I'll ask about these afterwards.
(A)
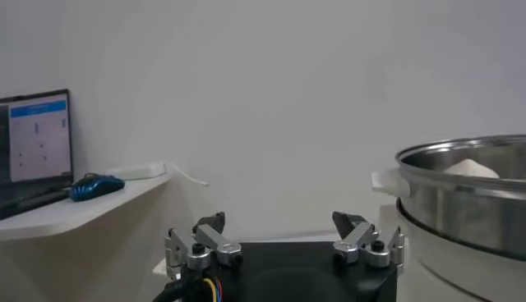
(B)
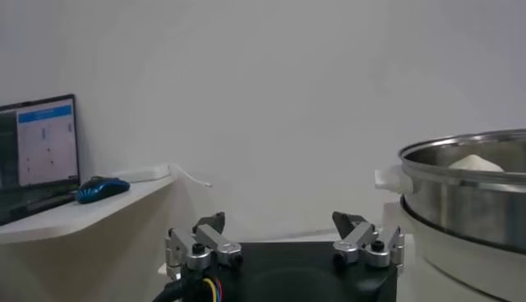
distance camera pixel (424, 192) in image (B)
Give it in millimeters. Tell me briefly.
Somewhere near 311 mm.
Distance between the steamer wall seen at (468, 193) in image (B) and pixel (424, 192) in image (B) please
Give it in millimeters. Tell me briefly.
Around 56 mm, point to point.
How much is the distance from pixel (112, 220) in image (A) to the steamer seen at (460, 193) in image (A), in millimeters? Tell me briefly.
About 799 mm apart.
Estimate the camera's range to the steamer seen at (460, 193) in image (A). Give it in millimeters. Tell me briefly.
Estimated at 264 mm.
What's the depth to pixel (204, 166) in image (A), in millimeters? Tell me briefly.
Around 697 mm.
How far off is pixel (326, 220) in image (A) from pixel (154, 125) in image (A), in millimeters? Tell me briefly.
roughly 501 mm
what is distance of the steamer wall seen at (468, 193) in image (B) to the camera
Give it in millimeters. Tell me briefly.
Somewhere near 257 mm.
